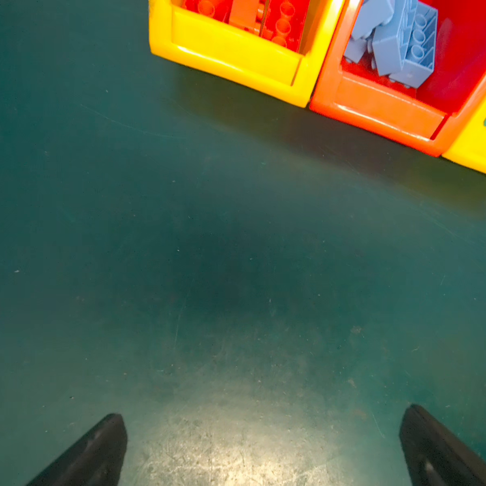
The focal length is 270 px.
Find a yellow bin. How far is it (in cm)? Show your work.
Pixel: (192, 39)
Edge pixels: (153, 53), (326, 53)
Size in pixels = 326 − 153 = 173 px
Actual size ≈ 12.1 cm
Depth = focal length × actual size / size in pixels = 270 × 12.1 / 173 = 18.9 cm
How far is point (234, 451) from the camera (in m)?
0.192
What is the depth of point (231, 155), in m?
0.222
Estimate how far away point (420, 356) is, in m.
0.233
